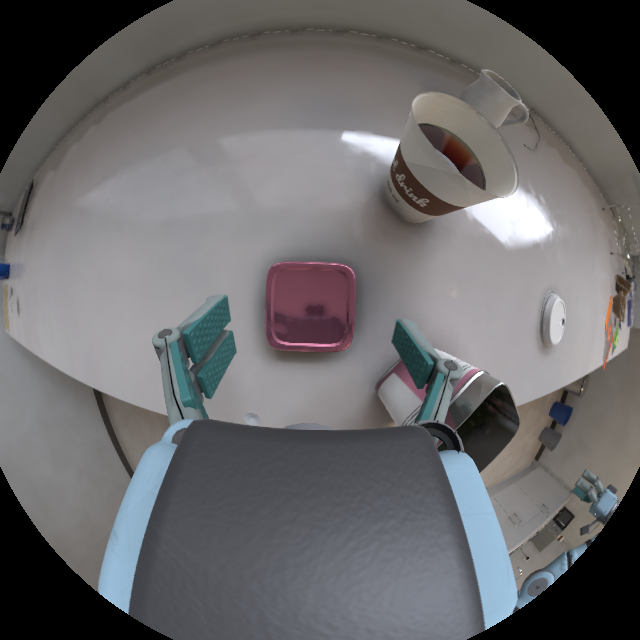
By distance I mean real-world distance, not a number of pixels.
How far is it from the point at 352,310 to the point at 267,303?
0.072 m

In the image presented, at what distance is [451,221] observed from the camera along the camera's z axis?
0.185 meters

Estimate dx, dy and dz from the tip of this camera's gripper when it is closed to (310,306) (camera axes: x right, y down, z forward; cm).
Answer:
(-0.3, -1.9, 4.3)

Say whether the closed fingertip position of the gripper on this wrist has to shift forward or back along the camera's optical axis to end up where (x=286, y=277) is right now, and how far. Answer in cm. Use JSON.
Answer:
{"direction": "forward", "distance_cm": 4.0}

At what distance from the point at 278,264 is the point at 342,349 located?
0.090 metres

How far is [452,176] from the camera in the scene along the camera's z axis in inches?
3.26

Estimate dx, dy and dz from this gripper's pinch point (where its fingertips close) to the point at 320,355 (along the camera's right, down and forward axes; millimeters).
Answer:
(5, 26, 67)

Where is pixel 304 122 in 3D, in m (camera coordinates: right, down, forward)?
(-0.018, -0.225, 0.167)

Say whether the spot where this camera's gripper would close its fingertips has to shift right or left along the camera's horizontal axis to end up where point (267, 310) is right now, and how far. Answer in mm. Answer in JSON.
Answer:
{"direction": "left", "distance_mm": 40}

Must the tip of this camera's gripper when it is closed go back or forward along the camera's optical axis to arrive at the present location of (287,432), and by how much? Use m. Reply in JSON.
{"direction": "back", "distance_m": 0.111}

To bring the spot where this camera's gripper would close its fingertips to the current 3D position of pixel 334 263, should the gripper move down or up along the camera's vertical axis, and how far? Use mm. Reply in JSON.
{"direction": "up", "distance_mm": 55}

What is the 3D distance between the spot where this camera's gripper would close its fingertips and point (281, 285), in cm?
6.1

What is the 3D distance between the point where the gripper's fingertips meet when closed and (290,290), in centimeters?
5.6

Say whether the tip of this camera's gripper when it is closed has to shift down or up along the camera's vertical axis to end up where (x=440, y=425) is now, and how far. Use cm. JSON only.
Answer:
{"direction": "down", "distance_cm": 2.0}

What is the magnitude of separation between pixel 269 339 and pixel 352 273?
0.295ft

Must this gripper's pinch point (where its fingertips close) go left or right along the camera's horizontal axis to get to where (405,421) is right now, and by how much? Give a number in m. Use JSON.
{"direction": "right", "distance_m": 0.065}

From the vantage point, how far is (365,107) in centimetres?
16.4

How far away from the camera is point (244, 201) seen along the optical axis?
0.586 feet

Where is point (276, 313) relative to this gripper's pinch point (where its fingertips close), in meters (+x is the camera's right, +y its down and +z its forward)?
(-0.032, -0.013, 0.044)

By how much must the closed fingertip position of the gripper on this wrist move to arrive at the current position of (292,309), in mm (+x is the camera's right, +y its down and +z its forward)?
(-18, -16, 44)
